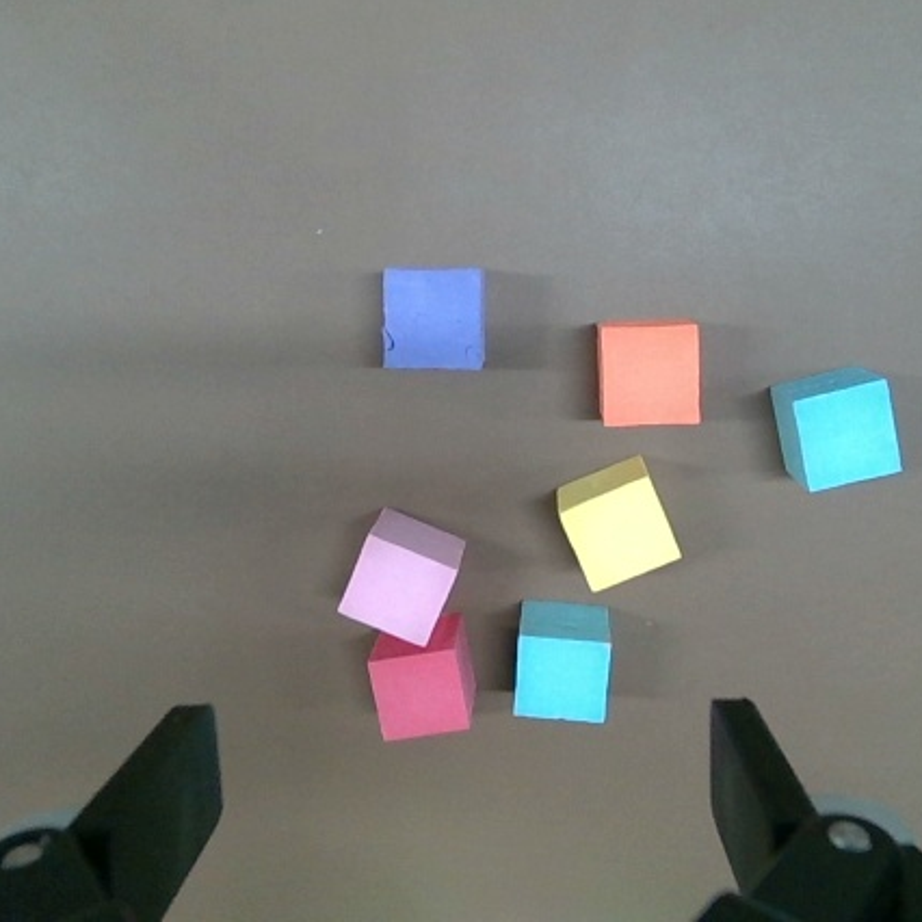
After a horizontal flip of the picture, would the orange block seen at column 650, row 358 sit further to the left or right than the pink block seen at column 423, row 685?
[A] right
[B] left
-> B
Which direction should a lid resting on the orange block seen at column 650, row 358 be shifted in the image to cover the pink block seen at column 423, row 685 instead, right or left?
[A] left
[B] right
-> A
